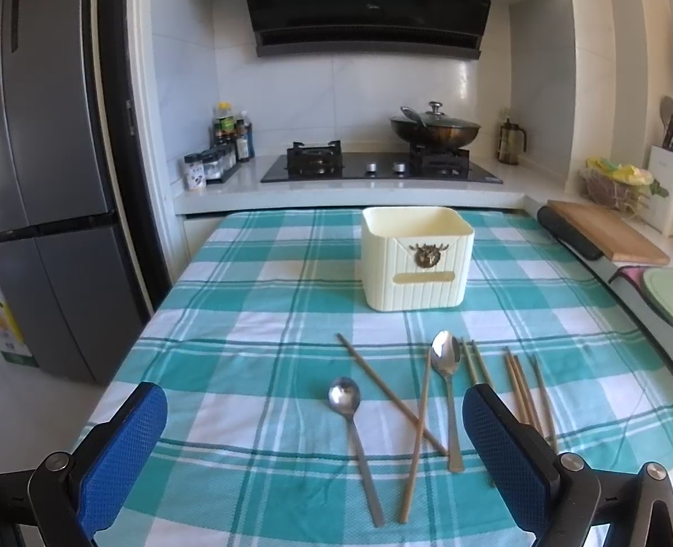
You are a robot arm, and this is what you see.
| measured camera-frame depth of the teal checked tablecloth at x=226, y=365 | 0.434 m |
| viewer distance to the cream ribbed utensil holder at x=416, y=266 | 0.499 m |
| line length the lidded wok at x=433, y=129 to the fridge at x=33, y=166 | 1.307 m |
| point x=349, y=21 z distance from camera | 1.037 m |
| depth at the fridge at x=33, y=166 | 0.785 m |
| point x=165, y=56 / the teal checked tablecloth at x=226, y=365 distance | 0.907 m |
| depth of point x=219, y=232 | 0.835 m |
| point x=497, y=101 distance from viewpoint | 1.298 m |
